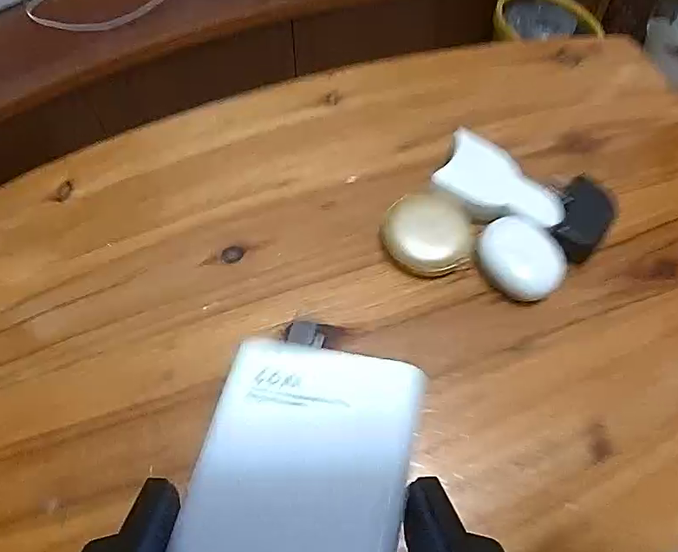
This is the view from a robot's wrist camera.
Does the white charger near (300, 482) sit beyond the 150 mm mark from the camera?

No

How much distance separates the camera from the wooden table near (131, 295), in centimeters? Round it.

30 cm

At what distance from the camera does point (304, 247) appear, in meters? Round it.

0.32 m

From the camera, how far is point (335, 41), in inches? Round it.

41 in

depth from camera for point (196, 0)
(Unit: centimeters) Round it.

91 cm

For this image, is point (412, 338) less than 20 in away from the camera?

Yes

